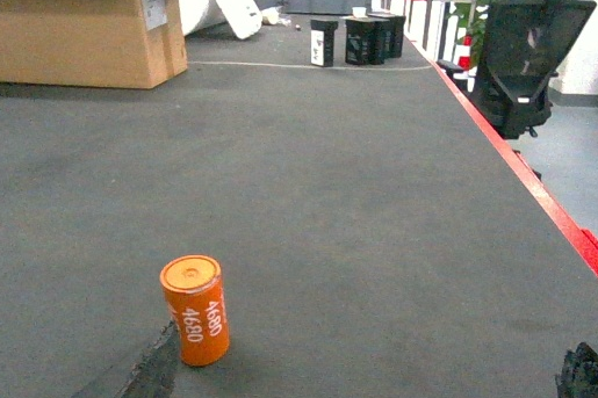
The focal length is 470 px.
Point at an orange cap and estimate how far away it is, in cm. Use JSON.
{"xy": [194, 311], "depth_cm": 34.9}
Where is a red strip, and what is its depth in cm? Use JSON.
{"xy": [550, 203], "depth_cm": 65.7}
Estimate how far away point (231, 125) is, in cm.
93.4
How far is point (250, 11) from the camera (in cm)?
192.7
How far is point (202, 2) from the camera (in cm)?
180.7
